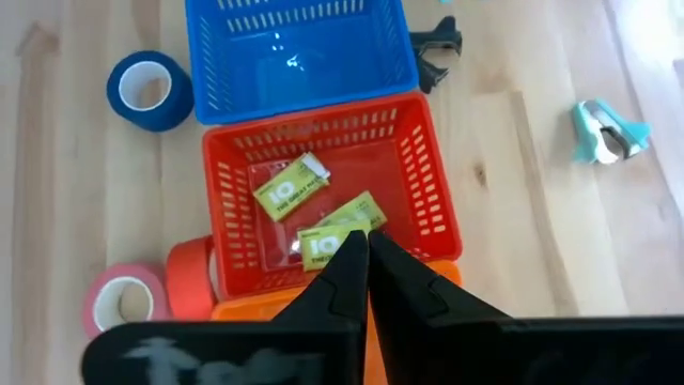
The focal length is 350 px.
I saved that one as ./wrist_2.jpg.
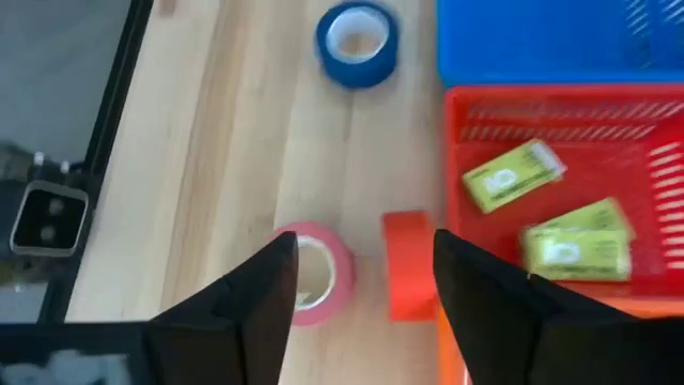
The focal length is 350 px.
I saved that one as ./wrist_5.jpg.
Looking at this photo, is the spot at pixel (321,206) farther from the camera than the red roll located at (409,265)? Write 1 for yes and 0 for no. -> 1
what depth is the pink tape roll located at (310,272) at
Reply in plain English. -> I'd estimate 23.6 cm.
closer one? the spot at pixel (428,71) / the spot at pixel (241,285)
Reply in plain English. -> Closer: the spot at pixel (241,285)
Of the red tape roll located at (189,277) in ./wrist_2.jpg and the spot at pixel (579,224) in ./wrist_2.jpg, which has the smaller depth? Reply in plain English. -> It looks like the red tape roll located at (189,277) in ./wrist_2.jpg is nearer.
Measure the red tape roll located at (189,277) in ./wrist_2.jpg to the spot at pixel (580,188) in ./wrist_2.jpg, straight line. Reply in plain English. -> 30.1 cm or so.
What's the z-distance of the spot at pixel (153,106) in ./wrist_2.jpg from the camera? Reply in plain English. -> About 27.0 cm.
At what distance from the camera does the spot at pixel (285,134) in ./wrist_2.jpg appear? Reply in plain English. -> The camera is 25.0 cm from the spot at pixel (285,134) in ./wrist_2.jpg.
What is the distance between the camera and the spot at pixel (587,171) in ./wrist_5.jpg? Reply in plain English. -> Approximately 22.8 cm.
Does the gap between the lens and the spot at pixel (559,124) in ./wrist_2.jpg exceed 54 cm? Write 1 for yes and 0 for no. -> 0
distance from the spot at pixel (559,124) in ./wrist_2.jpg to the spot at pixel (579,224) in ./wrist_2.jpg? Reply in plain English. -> My estimate is 8.3 cm.
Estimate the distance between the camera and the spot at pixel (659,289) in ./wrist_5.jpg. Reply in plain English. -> The camera is 19.5 cm from the spot at pixel (659,289) in ./wrist_5.jpg.
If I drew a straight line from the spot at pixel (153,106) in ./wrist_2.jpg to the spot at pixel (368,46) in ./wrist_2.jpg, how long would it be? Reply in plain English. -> Close to 18.2 cm.
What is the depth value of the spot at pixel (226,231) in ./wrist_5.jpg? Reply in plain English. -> Maybe 24.8 cm.
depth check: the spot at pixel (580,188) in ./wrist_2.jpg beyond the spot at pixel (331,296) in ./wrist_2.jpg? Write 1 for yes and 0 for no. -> 1
